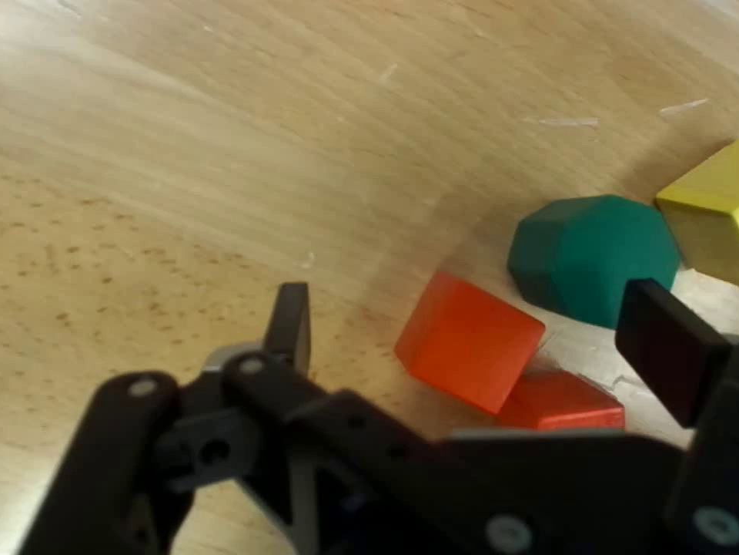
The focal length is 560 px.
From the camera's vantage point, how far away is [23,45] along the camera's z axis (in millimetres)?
173

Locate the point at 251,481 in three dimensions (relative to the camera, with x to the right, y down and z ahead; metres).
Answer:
(-0.024, 0.041, 0.114)

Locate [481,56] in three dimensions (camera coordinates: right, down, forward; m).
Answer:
(0.038, -0.074, 0.189)

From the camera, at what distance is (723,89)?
0.20 m

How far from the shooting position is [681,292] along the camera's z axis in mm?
206

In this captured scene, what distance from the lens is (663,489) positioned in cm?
7.5

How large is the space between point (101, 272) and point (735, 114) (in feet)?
0.74

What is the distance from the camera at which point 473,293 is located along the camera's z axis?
16.7 centimetres

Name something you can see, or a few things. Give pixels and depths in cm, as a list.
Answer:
- dark green block (610, 262): 15.9 cm
- red cube (478, 343): 17.0 cm
- smaller red block (563, 400): 17.6 cm

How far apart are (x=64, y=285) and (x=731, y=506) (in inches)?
7.21

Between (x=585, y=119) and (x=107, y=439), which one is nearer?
(x=107, y=439)

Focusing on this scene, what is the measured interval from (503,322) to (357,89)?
0.09 meters

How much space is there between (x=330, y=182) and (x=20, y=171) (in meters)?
0.10

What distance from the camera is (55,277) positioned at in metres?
0.18

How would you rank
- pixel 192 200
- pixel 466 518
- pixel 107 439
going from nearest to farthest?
pixel 466 518
pixel 107 439
pixel 192 200

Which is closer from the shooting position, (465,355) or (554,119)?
(465,355)

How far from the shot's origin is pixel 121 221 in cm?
18.2

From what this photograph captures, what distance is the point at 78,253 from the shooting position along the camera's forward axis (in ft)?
0.59
